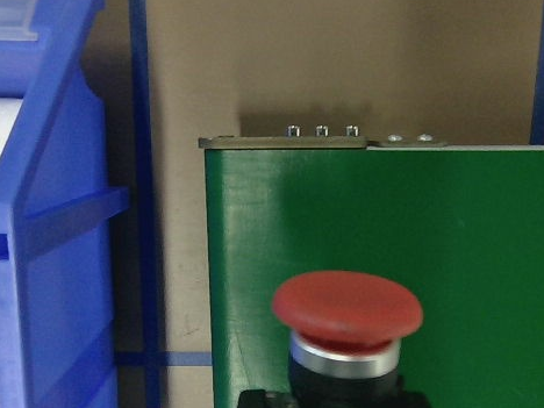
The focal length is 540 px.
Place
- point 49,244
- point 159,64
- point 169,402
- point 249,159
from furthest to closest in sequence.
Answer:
point 169,402
point 159,64
point 249,159
point 49,244

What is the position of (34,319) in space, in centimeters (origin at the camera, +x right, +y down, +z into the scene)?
(-10.2, 5.0, 23.5)

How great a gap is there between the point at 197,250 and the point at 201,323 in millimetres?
49

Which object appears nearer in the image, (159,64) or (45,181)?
(45,181)

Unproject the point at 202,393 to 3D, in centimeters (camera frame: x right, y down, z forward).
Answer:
(-4.6, 12.7, 35.8)

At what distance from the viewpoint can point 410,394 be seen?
0.452 feet

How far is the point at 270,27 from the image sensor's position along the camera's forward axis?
1.050 ft

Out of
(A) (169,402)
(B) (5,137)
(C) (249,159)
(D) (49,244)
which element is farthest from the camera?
(A) (169,402)

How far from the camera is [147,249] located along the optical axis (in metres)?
0.34

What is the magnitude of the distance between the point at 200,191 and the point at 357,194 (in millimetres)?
113

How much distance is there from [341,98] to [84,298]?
7.30 inches

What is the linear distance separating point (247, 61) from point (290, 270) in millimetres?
131

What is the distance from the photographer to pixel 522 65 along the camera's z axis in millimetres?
316

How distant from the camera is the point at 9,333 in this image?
0.21 meters

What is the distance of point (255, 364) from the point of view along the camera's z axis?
0.28 m

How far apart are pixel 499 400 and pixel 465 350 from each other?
0.03m

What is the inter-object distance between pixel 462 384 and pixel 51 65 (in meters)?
0.25

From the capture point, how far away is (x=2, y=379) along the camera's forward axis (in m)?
0.21

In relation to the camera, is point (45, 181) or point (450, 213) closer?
point (45, 181)

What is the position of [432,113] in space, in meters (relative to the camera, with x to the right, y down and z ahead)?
(0.097, -0.054, 0.322)

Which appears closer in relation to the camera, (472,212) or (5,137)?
(472,212)

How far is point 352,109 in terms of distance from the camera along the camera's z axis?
1.065 feet

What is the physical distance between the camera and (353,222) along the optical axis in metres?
0.27
